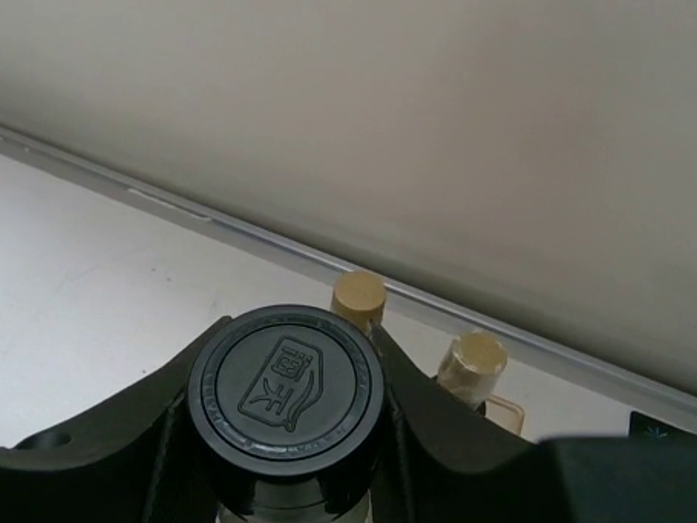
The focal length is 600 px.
<question>Which is closest to the camera between the spot at pixel (66, 396) and the spot at pixel (2, 171)? Answer in a sentence.</question>
<answer>The spot at pixel (66, 396) sits closer.</answer>
<question>how far past the spot at pixel (282, 0) is the spot at pixel (222, 158), depth-wise
Answer in a sentence.</question>
<answer>The spot at pixel (222, 158) is 4.6 in farther back.</answer>
<question>nearer the camera? the spot at pixel (657, 333) or the spot at pixel (346, 339)
Answer in a sentence.</question>
<answer>The spot at pixel (346, 339) is closest.</answer>
<question>Is the spot at pixel (135, 158) at less than 10 in from the camera? Answer yes or no.</question>
<answer>No</answer>
<question>Estimate the true distance between the spot at pixel (657, 333) and the spot at pixel (135, 158). Tell me briefly.</question>
<answer>About 20.1 in.</answer>
<question>So how far is the spot at pixel (2, 171) from the spot at pixel (66, 396)? Tell me briefly.</question>
<answer>Around 11.0 in.</answer>
<question>Checking: how far is the spot at pixel (346, 339) from the spot at pixel (282, 0)? Tell me briefly.</question>
<answer>Somewhere around 15.9 in.</answer>
